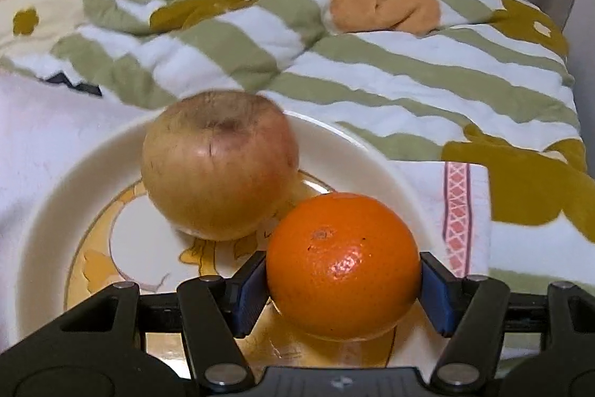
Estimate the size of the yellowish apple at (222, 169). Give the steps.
Real size ≈ 6.9 cm
Opposite edges: (194, 94), (247, 235)
Size in pixels = √((247 - 194)² + (235 - 94)²) = 151 px
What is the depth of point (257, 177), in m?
0.16
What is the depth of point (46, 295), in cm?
14.0
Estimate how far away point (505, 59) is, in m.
0.67
